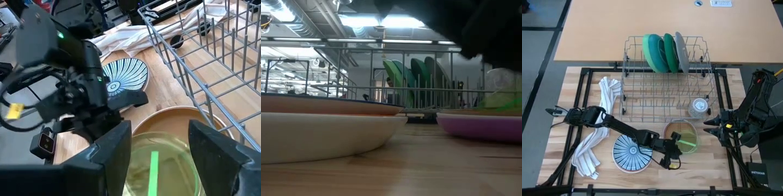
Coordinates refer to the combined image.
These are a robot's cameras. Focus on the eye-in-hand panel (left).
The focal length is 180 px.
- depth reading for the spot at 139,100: 24.3 cm.
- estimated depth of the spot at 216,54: 45.8 cm.
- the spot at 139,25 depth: 63.0 cm.
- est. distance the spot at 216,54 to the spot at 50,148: 49.1 cm.
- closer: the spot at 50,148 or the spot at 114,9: The spot at 50,148.
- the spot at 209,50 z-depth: 48.3 cm.
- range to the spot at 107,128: 27.1 cm.
